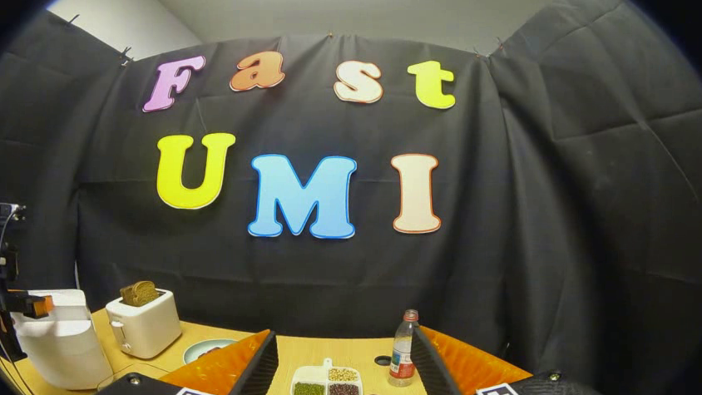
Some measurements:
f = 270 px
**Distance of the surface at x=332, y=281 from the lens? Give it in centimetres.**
Roughly 81.4 centimetres

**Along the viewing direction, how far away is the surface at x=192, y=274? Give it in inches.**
Roughly 30.8 inches

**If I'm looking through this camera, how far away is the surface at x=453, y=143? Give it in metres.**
Roughly 0.930 metres

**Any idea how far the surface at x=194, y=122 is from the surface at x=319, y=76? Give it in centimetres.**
Roughly 53.2 centimetres

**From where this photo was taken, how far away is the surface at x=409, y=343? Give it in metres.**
Roughly 0.453 metres

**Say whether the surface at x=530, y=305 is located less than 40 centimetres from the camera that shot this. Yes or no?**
No

